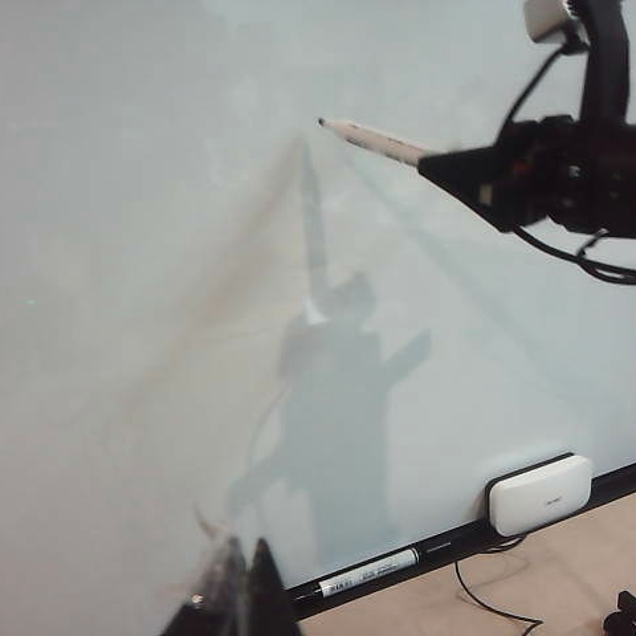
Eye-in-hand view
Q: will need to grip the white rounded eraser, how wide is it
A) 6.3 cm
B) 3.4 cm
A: A) 6.3 cm
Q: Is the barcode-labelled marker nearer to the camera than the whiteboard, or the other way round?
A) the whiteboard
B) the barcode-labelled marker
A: A) the whiteboard
